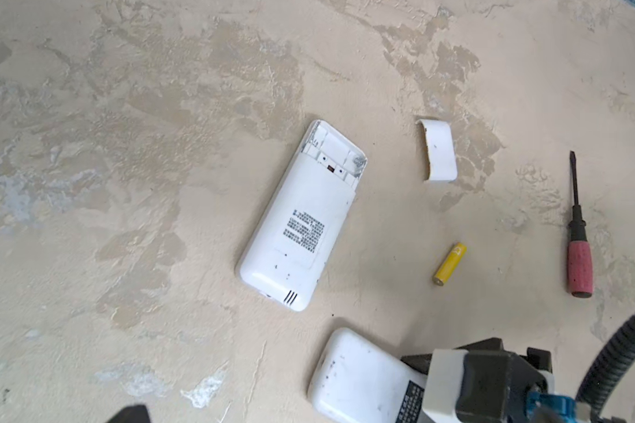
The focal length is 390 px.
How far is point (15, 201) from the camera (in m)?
0.211
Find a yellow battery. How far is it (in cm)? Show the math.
Position in the image: (456, 253)
Opposite edges: (436, 284), (463, 244)
Span in pixels = √((463 - 436)² + (284 - 244)²) = 48 px
Actual span ≈ 4.3 cm
Distance from the camera = focal length × actual span / span in pixels = 390 × 4.3 / 48 = 34.9 cm
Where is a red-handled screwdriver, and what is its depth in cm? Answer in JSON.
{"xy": [579, 260], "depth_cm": 41.3}
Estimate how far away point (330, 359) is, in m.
0.267
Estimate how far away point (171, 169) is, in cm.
25.1
